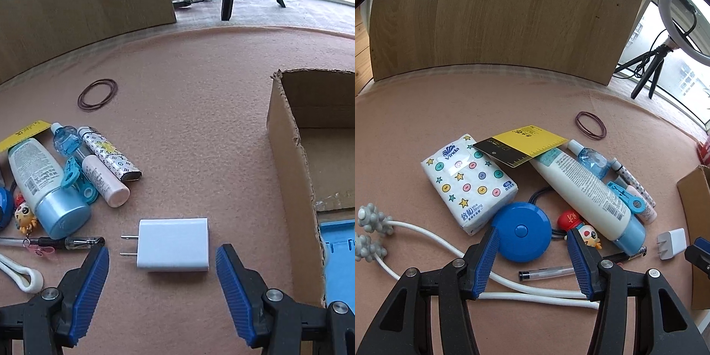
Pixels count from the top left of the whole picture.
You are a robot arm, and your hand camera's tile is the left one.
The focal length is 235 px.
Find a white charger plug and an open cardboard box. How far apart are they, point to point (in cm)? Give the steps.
White charger plug: at (174, 246), depth ~ 14.6 cm
Open cardboard box: at (286, 138), depth ~ 13.0 cm
Difference across the image ~ 9.8 cm
Depth difference = 14.6 - 13.0 = 1.6 cm
Total distance = sqrt(difference across the image**2 + depth difference**2) = sqrt(9.8**2 + 1.6**2) = 9.9 cm
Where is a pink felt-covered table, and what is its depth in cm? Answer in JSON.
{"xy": [198, 84], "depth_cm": 23.1}
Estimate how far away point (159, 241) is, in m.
0.149
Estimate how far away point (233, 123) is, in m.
0.201
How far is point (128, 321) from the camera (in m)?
0.150
